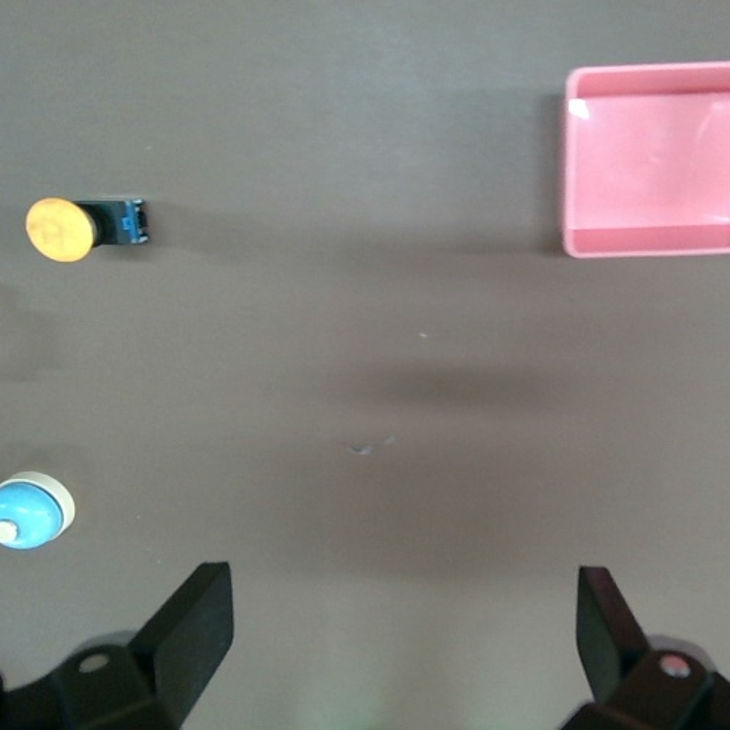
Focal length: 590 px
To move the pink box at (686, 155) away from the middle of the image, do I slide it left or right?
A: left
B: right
B
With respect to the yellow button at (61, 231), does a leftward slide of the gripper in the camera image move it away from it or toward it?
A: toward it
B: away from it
A
